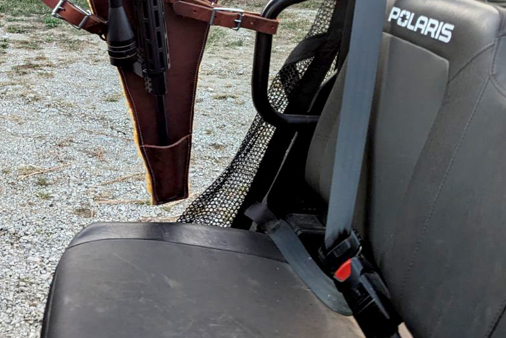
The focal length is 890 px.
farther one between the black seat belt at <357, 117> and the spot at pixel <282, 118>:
spot at pixel <282, 118>
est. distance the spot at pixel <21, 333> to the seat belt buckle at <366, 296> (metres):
0.9
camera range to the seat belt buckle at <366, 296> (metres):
1.2
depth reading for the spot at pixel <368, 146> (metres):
1.3
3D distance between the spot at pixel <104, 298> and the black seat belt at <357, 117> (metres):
0.4
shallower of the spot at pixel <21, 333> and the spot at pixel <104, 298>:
spot at pixel <104, 298>
